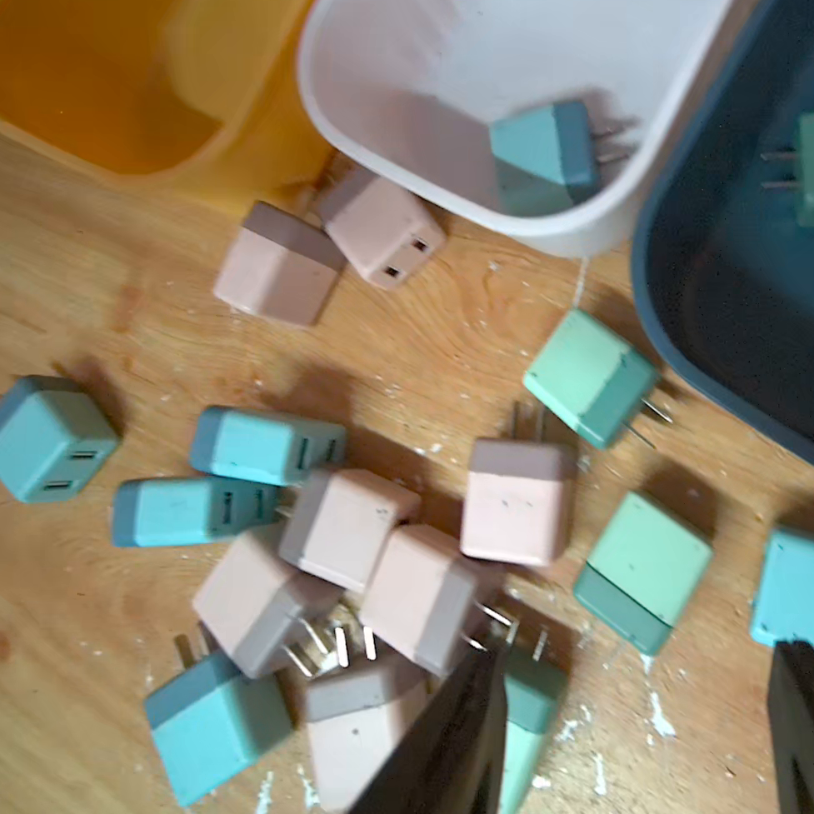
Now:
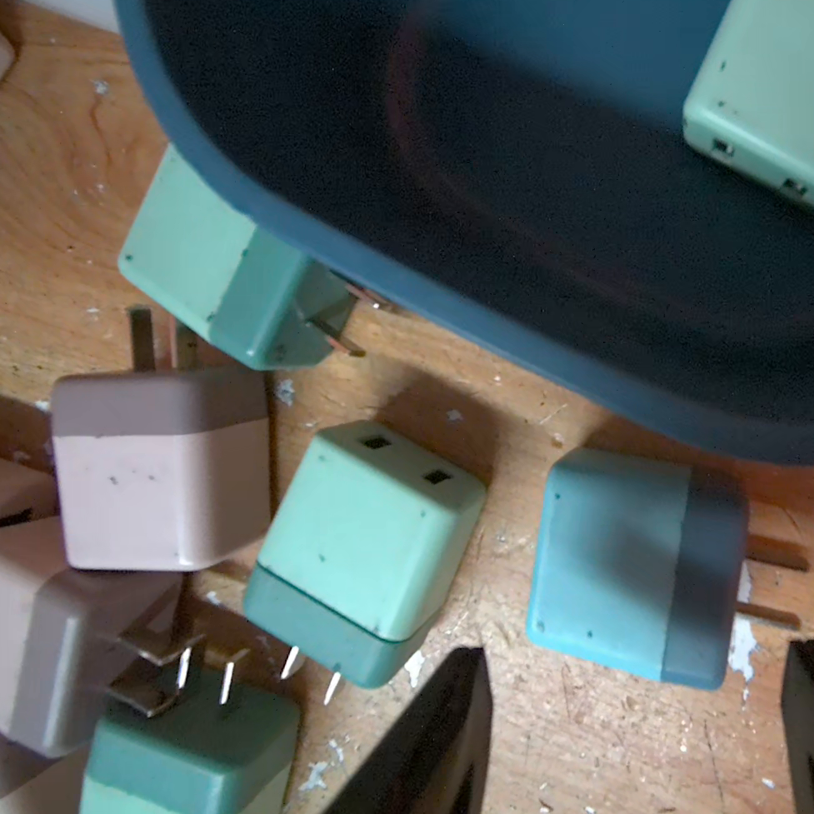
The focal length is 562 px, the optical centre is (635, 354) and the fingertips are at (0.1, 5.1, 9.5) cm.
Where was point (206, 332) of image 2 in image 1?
[573, 422]
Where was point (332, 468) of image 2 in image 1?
[641, 512]
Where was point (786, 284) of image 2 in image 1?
out of view
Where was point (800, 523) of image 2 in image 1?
out of view
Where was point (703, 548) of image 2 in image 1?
out of view
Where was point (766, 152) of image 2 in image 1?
out of view
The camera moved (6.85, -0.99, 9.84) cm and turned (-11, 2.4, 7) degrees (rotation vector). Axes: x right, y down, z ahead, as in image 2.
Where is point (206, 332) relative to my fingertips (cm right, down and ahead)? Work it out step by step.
In image 1: (573, 422)
Lens distortion: small
Corrected for the turn = (573, 422) rotated by (11, -2.4, -7) degrees = (552, 323)
Disparity in x = 552 − 206 = 346 px
Pixels from centre = 552 − 635 = -83 px
Depth = (focal length × move right − pixels from centre × move ahead) / disparity = (562 × 6.85 − (-83) × 9.84) / 346 = (3849.7 − (-816.72)) / 346 = 4666.42 / 346 = 13.5 cm
Right of the camera = (x − centre x) × depth / focal length = (206 − 635) × 13.5 / 562 = -10.3 cm
Down from the camera = (y − centre y) × depth / focal length = (332 − 354) × 13.5 / 562 = -0.5 cm
Offset = (right, down, depth) − fingertips = (-10.3, -0.5, 13.5) − (0.1, 5.1, 9.5) = (-10.4, -5.6, 4.0) cm
Would the fingertips close on that exact spot? no
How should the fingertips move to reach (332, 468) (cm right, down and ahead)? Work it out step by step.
In image 1: (641, 512)
Lens distortion: small
Corrected for the turn = (641, 512) rotated by (11, -2.4, -7) degrees = (630, 400)
Disparity in x = 630 − 332 = 298 px
Pixels from centre = 630 − 635 = -5 px
Depth = (focal length × move right − pixels from centre × move ahead) / disparity = (562 × 6.85 − (-5) × 9.84) / 298 = (3849.7 − (-49.2)) / 298 = 3898.9 / 298 = 13.1 cm
Right of the camera ≈ -7.1 cm
Down from the camera ≈ 2.5 cm
Offset = (right, down, depth) − fingertips = (-7.1, 2.5, 13.1) − (0.1, 5.1, 9.5) = (-7.2, -2.6, 3.6) cm
Would the fingertips close on that exact spot? no
